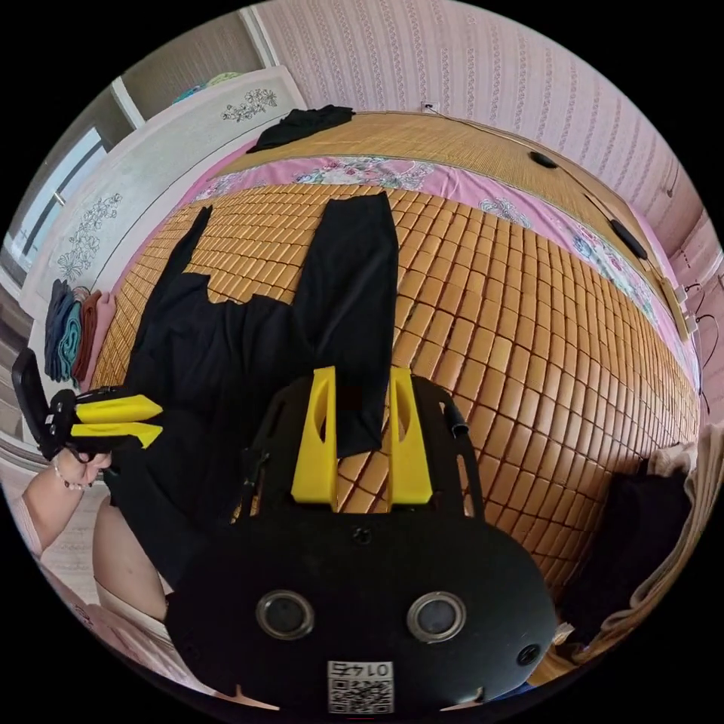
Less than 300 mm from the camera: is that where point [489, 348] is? Yes.
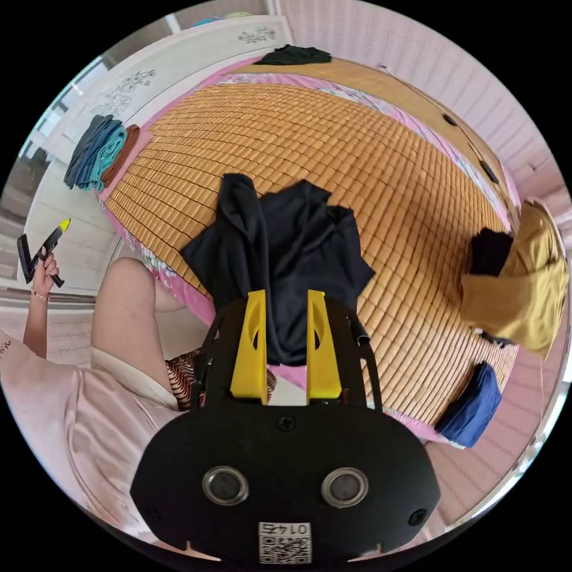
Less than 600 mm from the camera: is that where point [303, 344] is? Yes.
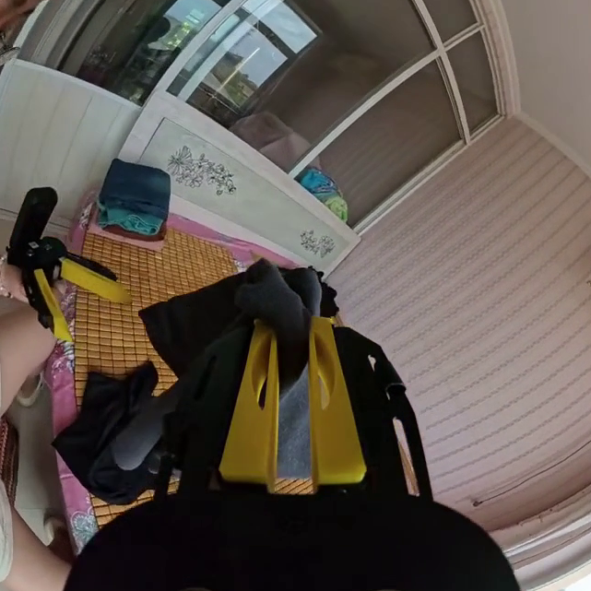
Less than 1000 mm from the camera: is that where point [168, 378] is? Yes.
